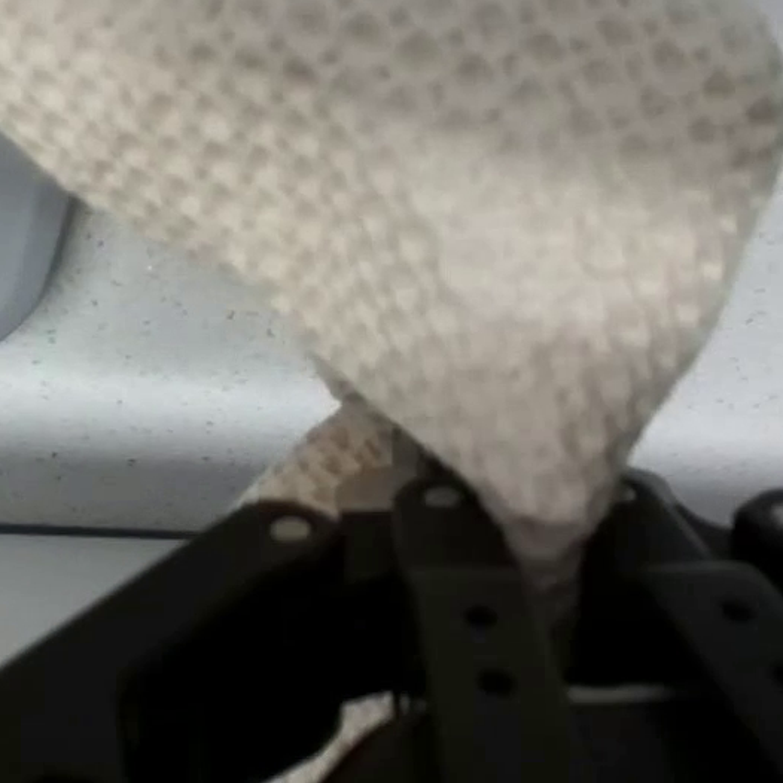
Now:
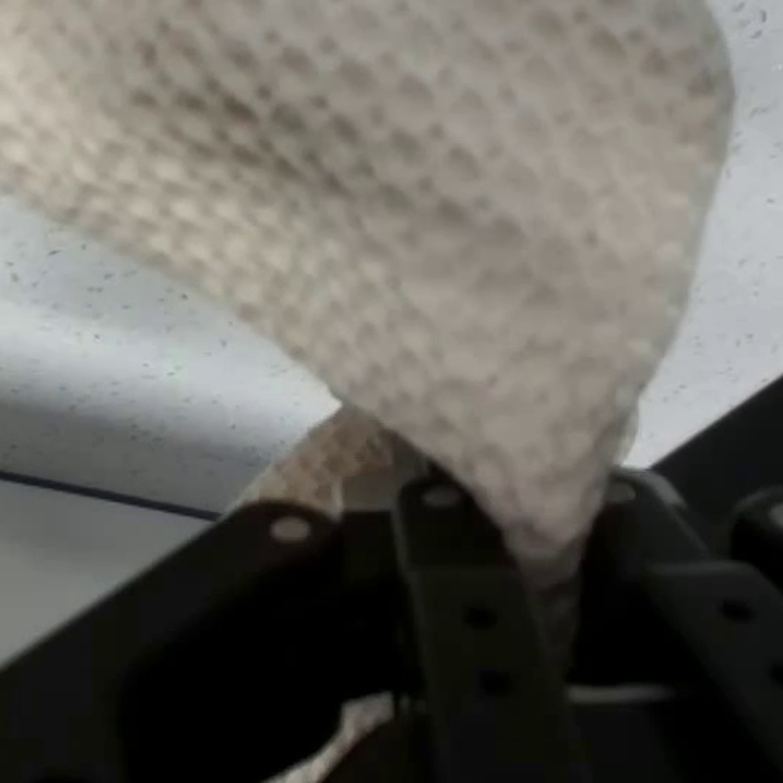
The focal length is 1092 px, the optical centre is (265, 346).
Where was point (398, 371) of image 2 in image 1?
moved
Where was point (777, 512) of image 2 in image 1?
on the gripper
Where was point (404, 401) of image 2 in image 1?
moved
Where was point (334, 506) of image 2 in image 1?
on the gripper
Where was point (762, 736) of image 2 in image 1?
on the gripper
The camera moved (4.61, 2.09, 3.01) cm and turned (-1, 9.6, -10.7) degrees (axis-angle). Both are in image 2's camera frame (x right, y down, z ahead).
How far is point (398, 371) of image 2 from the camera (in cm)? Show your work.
Match in image 1: it moved, so can't triangulate
Estimated depth ~ 12.3 cm
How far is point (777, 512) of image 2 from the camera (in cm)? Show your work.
Match in image 1: it moves with the camera, so can't triangulate
Estimated depth ~ 12.2 cm
